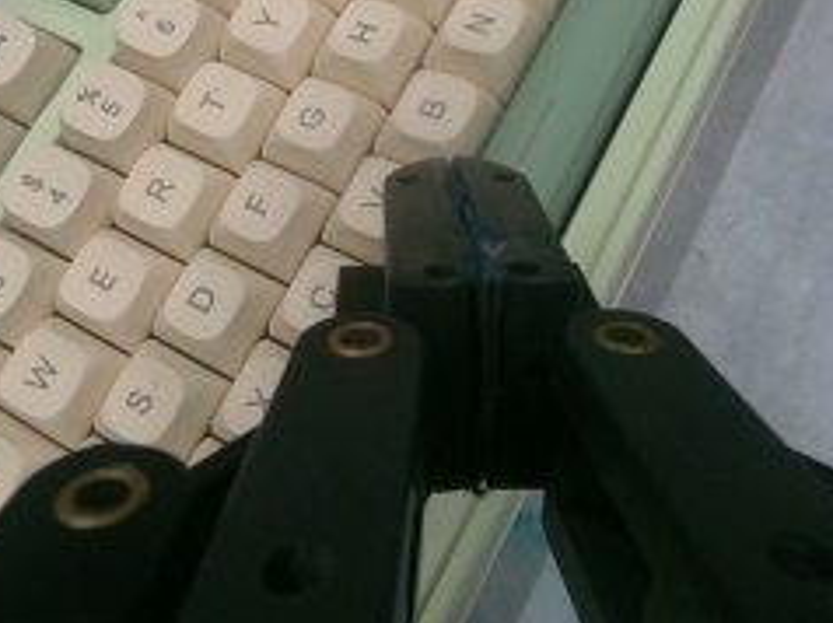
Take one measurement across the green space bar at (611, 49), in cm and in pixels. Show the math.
True size ~ 1.7 cm
Opposite edges: (557, 21), (643, 66)
Apparent size = sqrt((643 - 557)**2 + (66 - 21)**2) = 97 px
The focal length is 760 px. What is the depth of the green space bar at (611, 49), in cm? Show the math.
Distance = focal length * true size / apparent size = 760 * 1.7 / 97 = 13.3 cm
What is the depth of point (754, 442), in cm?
6.3
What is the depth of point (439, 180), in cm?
10.8
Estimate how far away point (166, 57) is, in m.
0.142
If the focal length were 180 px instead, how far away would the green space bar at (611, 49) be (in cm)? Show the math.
Distance = focal length * true size / apparent size = 180 * 1.7 / 97 = 3.2 cm
